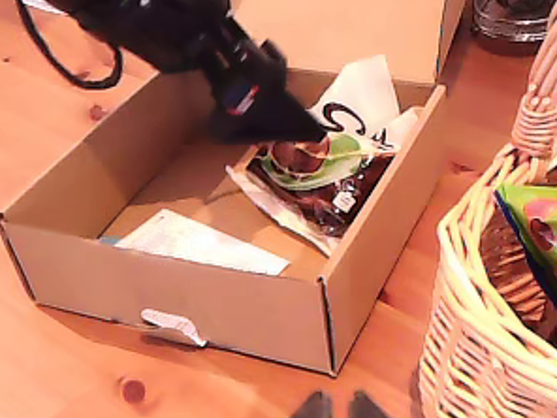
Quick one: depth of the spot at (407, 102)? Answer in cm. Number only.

55.8

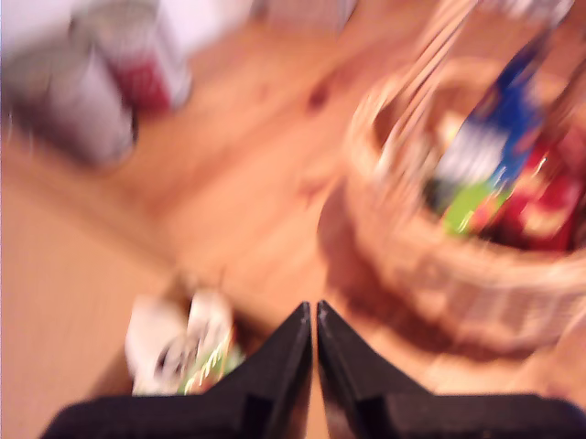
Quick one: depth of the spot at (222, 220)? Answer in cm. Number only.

39.5

